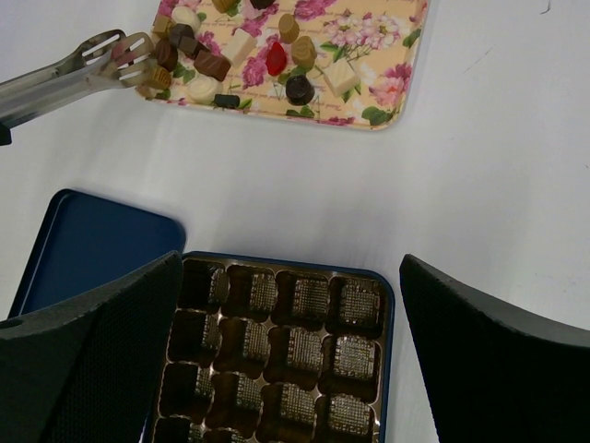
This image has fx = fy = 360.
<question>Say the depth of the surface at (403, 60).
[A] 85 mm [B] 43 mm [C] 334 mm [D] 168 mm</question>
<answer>C</answer>
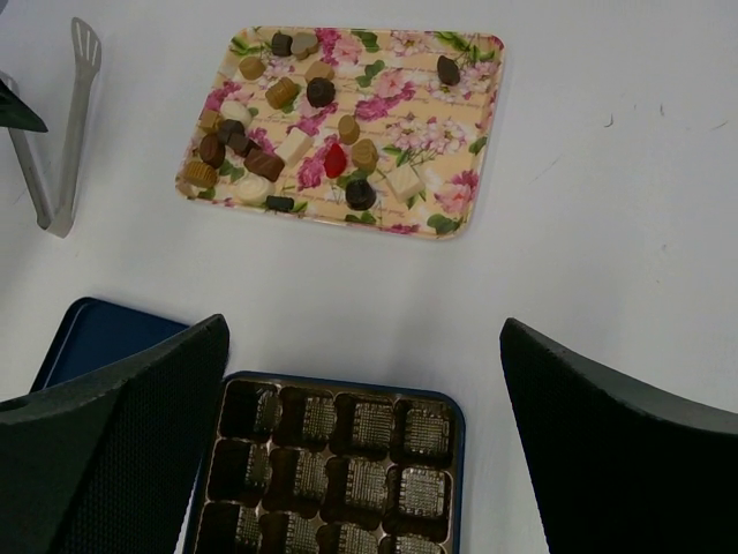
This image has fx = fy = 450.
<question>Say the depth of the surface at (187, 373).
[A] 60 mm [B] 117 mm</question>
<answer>B</answer>
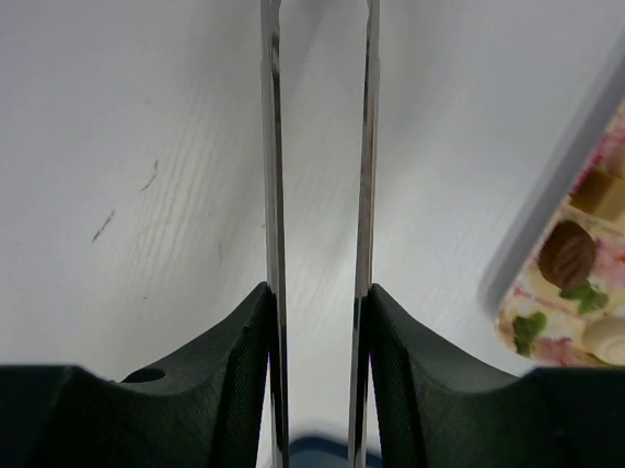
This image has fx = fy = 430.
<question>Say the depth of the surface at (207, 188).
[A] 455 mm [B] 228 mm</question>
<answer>B</answer>
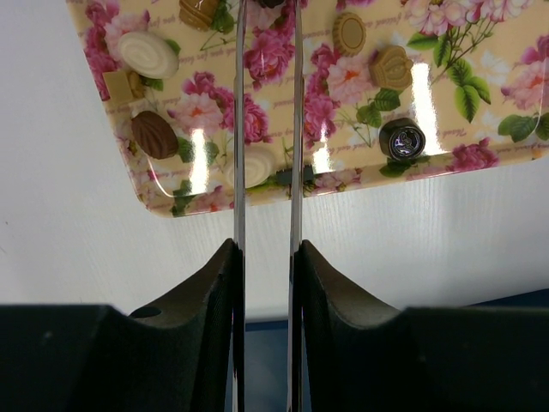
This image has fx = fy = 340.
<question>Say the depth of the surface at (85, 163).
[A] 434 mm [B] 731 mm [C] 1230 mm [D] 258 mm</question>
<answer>D</answer>
